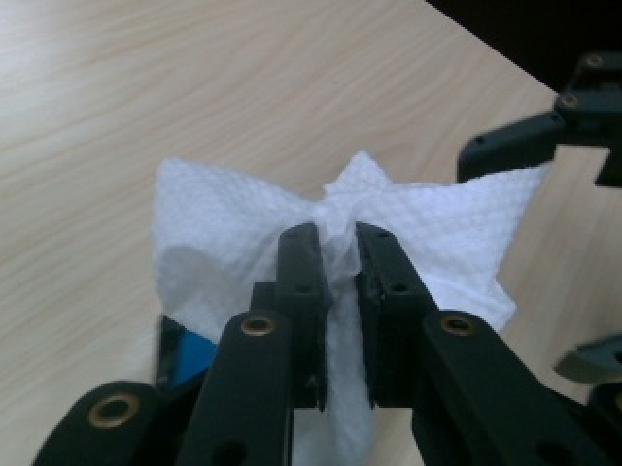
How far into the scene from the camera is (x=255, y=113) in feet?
0.848

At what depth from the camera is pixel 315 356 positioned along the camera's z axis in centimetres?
7.1

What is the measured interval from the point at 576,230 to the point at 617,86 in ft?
0.487

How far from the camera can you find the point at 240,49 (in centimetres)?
28.8

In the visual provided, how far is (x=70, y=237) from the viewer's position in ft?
0.594

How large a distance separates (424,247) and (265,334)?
0.060 m

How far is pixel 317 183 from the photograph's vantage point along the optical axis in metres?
0.243

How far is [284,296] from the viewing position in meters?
0.069

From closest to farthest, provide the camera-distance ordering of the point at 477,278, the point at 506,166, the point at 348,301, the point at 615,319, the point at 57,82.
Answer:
the point at 348,301, the point at 477,278, the point at 506,166, the point at 57,82, the point at 615,319

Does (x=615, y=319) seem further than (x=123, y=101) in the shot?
Yes

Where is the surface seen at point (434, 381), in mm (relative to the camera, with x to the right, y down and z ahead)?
(18, 22, 62)

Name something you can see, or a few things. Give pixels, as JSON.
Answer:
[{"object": "white crumpled wipe", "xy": [214, 228]}]

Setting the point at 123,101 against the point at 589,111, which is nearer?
the point at 589,111

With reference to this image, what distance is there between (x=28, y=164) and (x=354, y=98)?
0.668 feet

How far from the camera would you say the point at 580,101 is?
0.163m

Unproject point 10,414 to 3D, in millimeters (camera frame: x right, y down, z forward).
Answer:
(-105, 63, 141)

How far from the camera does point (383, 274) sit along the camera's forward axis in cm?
7.5

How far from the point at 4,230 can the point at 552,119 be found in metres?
0.228
